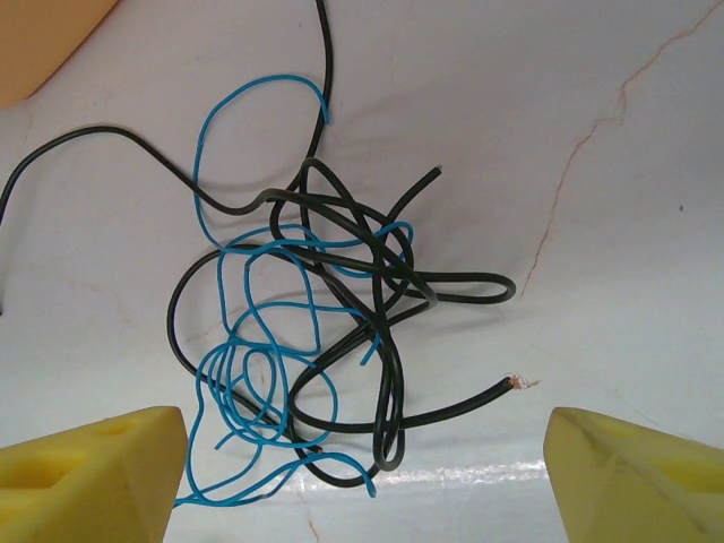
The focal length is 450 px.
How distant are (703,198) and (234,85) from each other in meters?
0.196

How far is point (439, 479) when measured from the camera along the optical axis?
19.0 cm

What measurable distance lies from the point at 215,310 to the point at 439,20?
162 mm

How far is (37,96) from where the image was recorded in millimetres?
235

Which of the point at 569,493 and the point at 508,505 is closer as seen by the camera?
the point at 569,493

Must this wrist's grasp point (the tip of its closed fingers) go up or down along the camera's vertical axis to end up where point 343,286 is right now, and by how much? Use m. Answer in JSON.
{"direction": "up", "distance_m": 0.027}

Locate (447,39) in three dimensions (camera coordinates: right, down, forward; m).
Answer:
(0.035, -0.094, 0.178)

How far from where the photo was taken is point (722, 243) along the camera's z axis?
0.157 m

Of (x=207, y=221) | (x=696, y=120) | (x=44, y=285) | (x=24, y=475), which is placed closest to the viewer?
(x=24, y=475)

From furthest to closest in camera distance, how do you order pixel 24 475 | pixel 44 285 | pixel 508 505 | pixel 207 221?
pixel 44 285, pixel 207 221, pixel 508 505, pixel 24 475

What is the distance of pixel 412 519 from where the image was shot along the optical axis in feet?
0.639

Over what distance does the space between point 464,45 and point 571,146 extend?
0.058 m

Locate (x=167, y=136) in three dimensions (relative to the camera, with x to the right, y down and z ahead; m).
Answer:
(-0.093, -0.066, 0.215)

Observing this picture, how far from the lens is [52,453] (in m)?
0.072

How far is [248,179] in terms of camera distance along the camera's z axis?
20.5cm

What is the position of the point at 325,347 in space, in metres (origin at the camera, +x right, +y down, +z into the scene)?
(-0.016, 0.034, 0.201)

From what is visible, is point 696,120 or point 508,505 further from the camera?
point 508,505

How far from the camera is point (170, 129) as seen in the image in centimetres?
21.5

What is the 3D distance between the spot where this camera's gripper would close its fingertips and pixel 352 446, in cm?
11.6

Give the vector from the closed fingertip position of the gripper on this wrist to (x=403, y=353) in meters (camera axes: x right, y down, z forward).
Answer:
(0.017, 0.002, 0.097)

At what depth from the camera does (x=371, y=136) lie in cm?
18.9

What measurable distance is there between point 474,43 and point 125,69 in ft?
0.553

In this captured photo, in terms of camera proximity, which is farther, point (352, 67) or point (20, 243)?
point (20, 243)

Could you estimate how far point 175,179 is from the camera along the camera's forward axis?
0.216 meters

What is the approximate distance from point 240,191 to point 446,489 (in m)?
0.161

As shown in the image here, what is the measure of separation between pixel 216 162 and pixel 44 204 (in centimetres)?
10.9

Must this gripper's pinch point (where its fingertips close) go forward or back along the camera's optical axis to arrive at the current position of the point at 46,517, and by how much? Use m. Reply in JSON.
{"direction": "back", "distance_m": 0.038}
